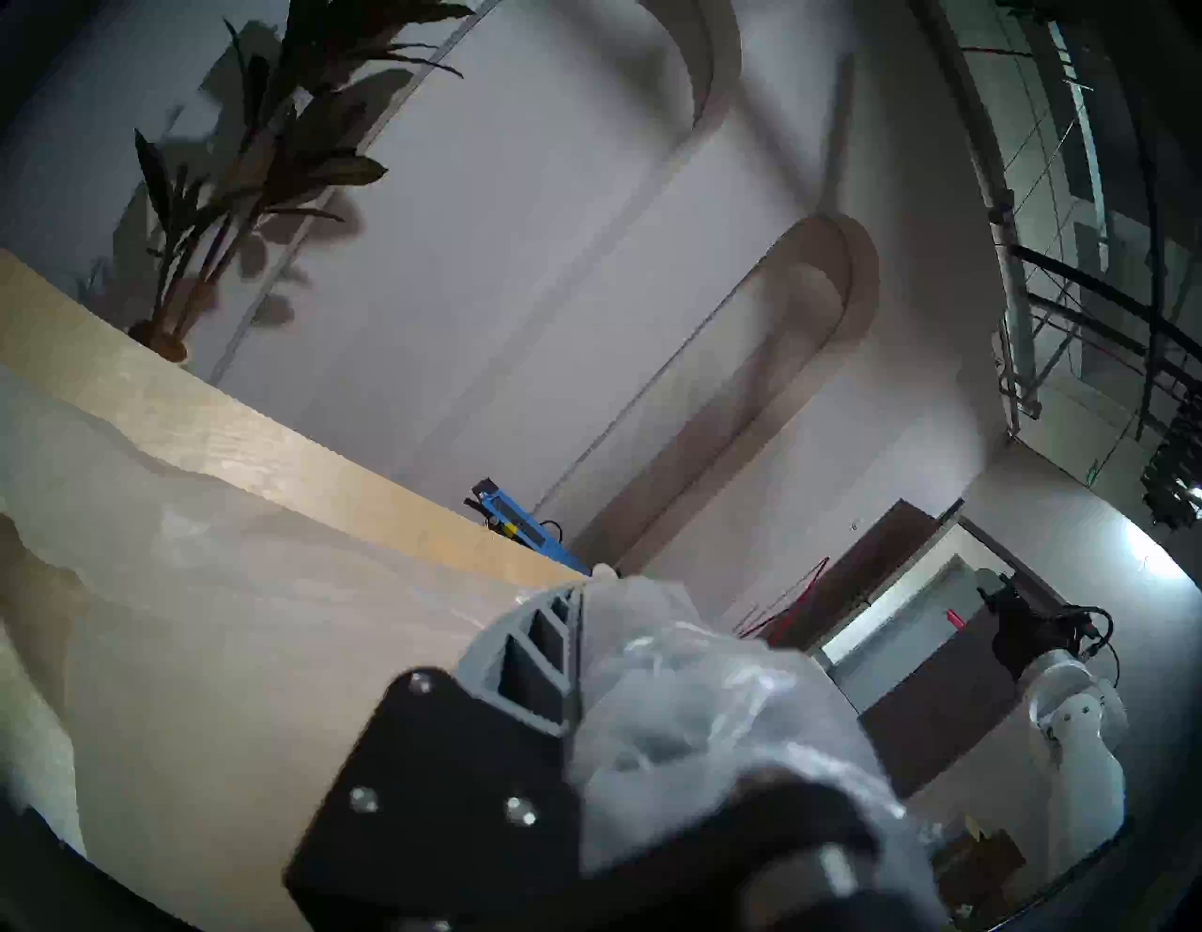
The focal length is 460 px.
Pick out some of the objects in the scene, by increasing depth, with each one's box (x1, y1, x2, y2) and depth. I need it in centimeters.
1. green potted plant: [129, 0, 473, 362], 96.1 cm
2. blue tool: [464, 478, 590, 575], 159.6 cm

